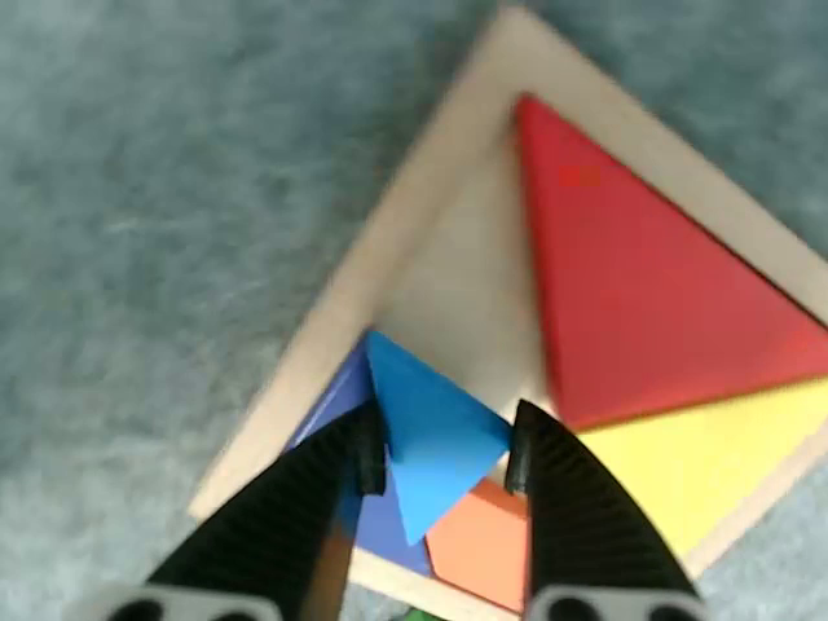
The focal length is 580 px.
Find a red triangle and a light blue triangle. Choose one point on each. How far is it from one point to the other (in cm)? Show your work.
Red triangle: at (660, 322), depth ≈ 12.1 cm
Light blue triangle: at (446, 439), depth ≈ 11.4 cm
Offset across the image ≈ 5.0 cm
Depth offset = 12.1 - 11.4 = 0.7 cm
Total distance = √(offset across the image² + depth offset²) = √(5.0² + 0.7²) = 5.0 cm
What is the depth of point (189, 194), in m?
0.110
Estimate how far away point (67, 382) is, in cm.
12.1
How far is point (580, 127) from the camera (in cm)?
10.6
